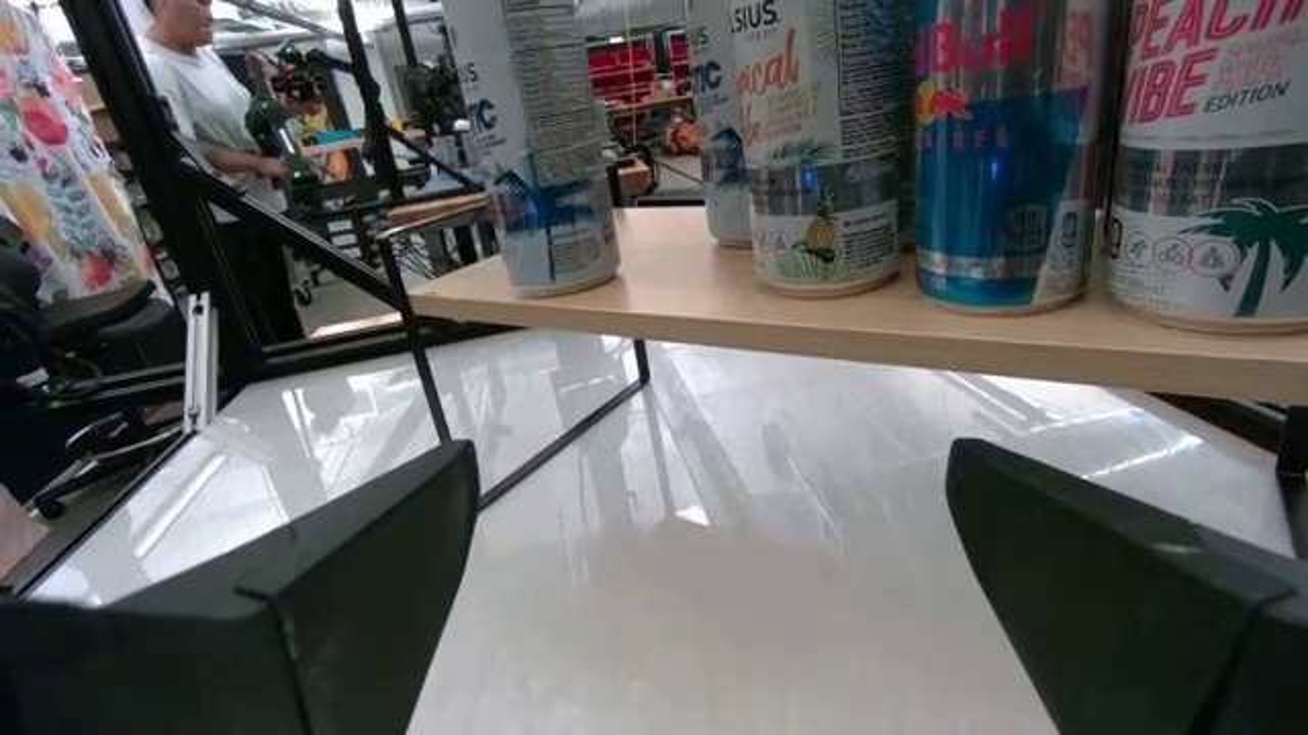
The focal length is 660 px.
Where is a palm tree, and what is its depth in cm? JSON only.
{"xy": [1262, 229], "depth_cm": 16.3}
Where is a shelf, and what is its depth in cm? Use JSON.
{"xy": [859, 325], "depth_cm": 22.1}
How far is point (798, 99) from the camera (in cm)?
22.0
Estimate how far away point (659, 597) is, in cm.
33.5
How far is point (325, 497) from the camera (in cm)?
47.8
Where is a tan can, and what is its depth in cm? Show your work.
Location: (830, 141)
Edge pixels: (744, 150), (899, 144)
Size in pixels = √((899 − 744)² + (150 − 144)²) = 155 px
Physical size ≈ 5.4 cm
Distance from the camera = focal length × physical size / size in pixels = 660 × 5.4 / 155 = 23.0 cm
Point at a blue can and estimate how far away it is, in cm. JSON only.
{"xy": [998, 152], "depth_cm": 19.2}
